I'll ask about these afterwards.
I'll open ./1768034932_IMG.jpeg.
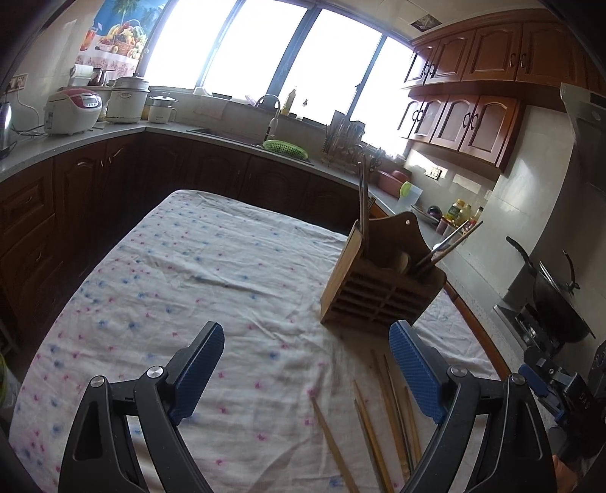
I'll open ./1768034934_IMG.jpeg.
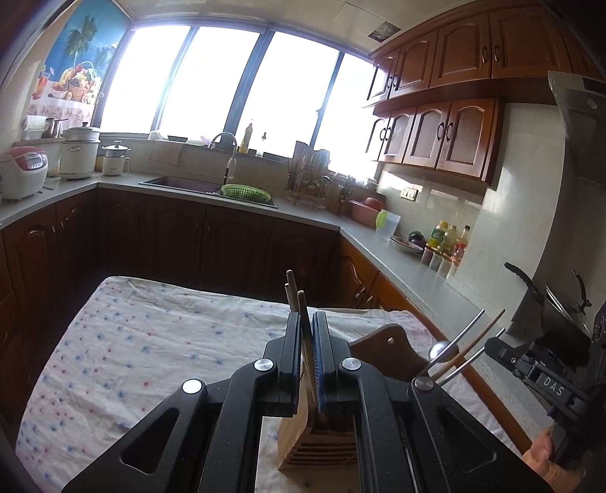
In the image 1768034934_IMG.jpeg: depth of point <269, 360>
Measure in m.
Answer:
0.08 metres.
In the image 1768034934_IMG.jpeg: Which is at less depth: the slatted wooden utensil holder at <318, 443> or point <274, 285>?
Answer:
The slatted wooden utensil holder at <318, 443>.
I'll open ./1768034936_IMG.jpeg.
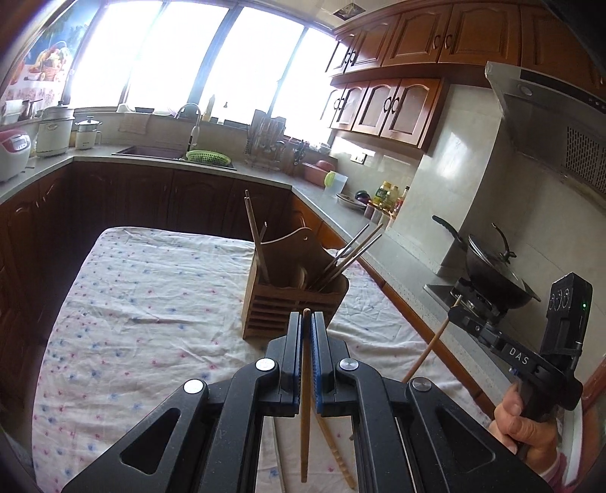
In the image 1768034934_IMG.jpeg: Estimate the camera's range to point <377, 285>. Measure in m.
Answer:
0.86 metres.
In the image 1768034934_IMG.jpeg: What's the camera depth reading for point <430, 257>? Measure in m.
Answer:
1.03 metres.
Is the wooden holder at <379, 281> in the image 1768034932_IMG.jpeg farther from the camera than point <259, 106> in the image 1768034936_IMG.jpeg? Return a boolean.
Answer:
False
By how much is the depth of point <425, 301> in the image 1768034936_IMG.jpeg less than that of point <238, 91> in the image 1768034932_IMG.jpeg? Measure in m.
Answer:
0.90 metres.
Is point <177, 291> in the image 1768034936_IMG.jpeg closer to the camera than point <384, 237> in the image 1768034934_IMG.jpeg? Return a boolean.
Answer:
True
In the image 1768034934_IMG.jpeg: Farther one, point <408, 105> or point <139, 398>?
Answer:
Point <408, 105>.
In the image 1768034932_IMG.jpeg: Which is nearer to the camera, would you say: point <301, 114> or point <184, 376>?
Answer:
Point <184, 376>.
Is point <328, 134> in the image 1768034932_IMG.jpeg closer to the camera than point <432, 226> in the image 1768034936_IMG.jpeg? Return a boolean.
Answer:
False
